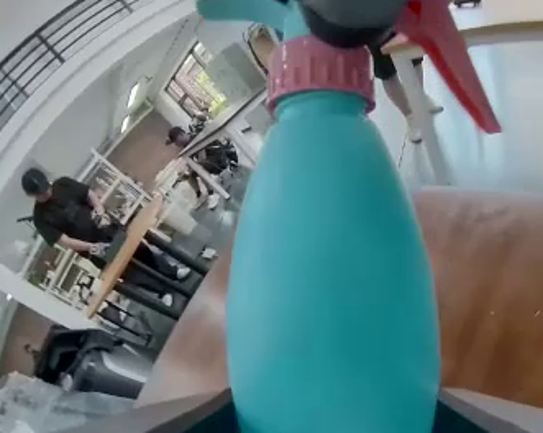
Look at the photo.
* **the spot at (196, 341) depth (from camera):** 36.0 centimetres
* **the spot at (214, 245) observed depth:** 257.8 centimetres
* **depth of the spot at (207, 250):** 260.6 centimetres
* **estimated depth of the spot at (371, 130):** 6.3 centimetres
* **the spot at (506, 382) vs the spot at (501, 199) nearer camera:** The spot at (506, 382)
* **3D dist the spot at (214, 245) to the spot at (501, 199):** 255.3 centimetres
* **the spot at (424, 97) z distance from camera:** 86.3 centimetres
